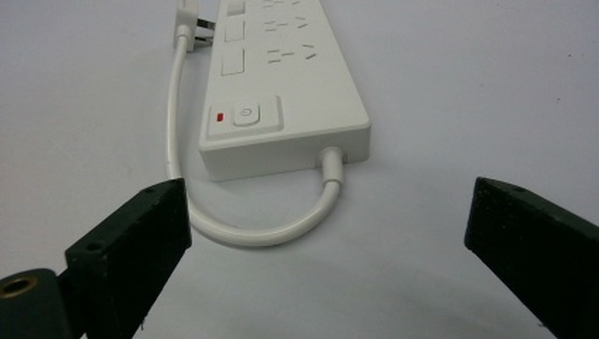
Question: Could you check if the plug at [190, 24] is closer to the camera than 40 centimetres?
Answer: Yes.

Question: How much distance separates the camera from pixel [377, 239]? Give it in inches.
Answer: Around 5.2 inches.

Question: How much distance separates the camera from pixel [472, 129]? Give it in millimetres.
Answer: Around 173 millimetres.

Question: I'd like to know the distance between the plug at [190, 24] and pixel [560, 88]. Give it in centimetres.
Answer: Around 26.2 centimetres.

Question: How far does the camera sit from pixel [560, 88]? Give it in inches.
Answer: Around 7.5 inches.

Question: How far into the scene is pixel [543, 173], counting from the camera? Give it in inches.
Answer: Around 5.9 inches.

